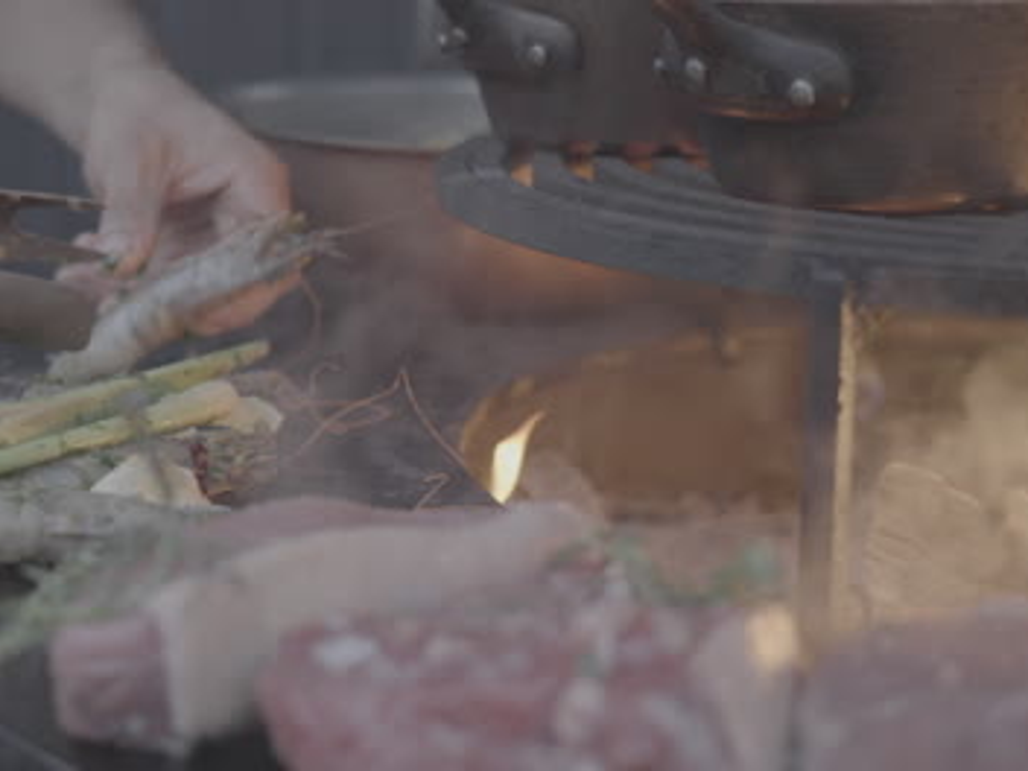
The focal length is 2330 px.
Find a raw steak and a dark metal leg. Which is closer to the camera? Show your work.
Raw steak: pixel (278, 597), depth ≈ 93.7 cm
Dark metal leg: pixel (822, 457), depth ≈ 107.9 cm
Compare the depths: 93.7 < 107.9
Closer: raw steak
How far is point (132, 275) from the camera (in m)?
1.40
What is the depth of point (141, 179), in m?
1.44
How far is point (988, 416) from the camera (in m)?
1.45
